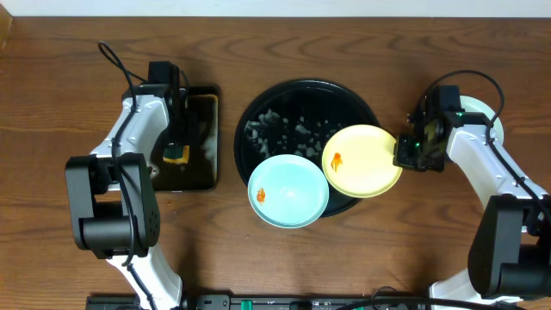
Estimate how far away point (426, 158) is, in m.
0.754
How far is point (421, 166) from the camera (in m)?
0.797
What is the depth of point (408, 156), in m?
0.799
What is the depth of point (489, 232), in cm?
46.3
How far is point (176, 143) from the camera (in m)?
0.842
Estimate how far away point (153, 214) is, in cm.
52.9
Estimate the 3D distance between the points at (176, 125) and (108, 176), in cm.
26.9
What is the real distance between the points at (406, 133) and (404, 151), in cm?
3.8
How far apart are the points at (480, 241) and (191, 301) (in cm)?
51.1
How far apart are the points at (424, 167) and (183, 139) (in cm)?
50.4
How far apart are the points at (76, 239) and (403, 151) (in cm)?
60.6
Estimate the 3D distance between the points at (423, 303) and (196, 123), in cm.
56.5
